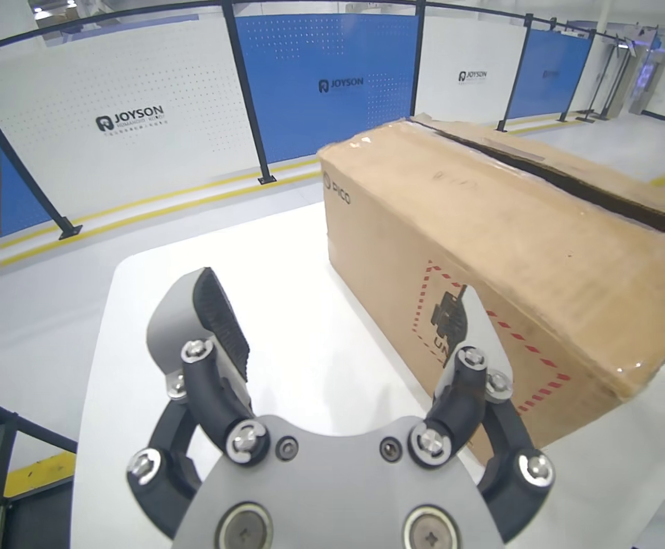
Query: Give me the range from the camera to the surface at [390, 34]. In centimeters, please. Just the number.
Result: 182.3
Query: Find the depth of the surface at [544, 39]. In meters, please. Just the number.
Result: 2.360
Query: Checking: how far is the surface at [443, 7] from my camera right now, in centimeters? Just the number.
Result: 183.1
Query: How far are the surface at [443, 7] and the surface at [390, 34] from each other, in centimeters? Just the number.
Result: 54.4
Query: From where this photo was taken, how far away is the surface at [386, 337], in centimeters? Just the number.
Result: 28.6
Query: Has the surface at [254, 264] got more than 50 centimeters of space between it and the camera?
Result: No
